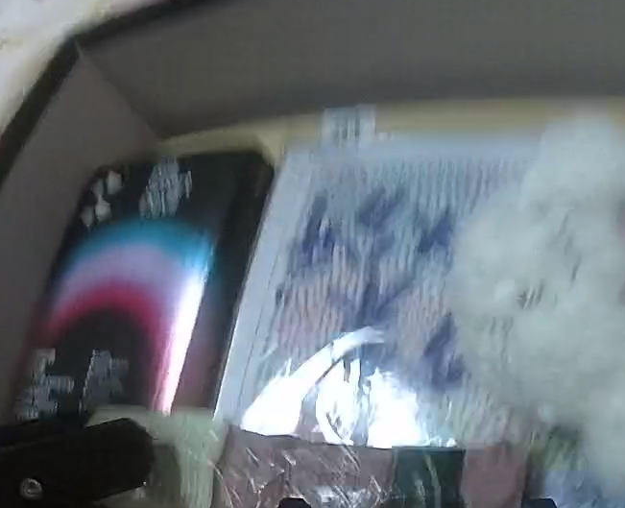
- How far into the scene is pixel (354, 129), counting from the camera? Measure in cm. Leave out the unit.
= 25.1
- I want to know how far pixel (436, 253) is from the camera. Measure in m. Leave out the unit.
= 0.181
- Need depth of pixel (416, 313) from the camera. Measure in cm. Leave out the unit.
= 17.3
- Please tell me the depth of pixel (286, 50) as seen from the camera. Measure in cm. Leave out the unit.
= 24.6
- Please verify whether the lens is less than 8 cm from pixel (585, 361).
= no
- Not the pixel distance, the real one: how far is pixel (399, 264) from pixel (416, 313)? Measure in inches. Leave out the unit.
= 0.7
